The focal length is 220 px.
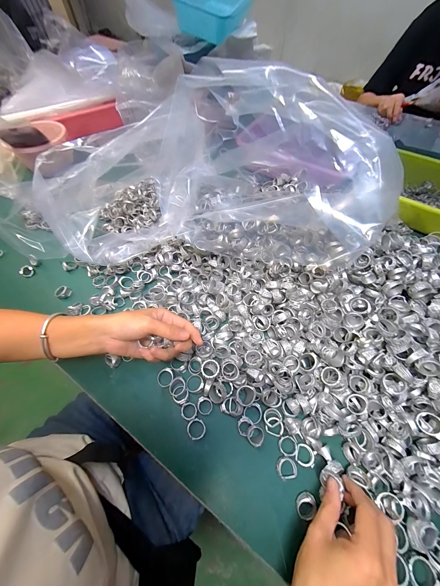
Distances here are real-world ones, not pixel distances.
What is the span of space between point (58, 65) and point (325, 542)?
116.6cm

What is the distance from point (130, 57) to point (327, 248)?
2.714ft

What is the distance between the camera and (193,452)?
0.290 metres

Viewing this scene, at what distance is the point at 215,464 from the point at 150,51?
1051mm

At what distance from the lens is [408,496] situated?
0.829ft

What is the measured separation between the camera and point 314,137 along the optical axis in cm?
21.1

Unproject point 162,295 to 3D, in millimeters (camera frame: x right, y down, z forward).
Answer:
(-99, 4, 378)

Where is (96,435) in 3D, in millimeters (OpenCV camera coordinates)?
(-215, 247, 381)

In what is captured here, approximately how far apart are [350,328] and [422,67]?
3.464ft

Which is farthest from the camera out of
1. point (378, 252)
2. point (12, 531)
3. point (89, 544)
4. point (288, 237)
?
point (288, 237)

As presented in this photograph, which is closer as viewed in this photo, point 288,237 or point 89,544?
point 89,544

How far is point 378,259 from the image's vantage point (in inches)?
12.74

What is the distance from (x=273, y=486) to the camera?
271 mm

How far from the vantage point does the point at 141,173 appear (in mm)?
510

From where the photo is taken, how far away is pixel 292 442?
0.288 metres

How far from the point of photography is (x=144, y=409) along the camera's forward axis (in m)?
0.313

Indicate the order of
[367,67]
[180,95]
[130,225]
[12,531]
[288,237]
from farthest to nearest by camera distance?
1. [367,67]
2. [130,225]
3. [288,237]
4. [180,95]
5. [12,531]

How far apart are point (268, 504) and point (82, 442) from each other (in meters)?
0.297

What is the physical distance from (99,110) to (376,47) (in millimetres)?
1980

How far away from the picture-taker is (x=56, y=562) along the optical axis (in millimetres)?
174

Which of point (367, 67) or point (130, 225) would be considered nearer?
point (130, 225)

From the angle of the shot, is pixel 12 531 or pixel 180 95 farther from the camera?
pixel 180 95

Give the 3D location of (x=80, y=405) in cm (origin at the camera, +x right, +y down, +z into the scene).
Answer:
(-27.7, 22.3, 43.4)
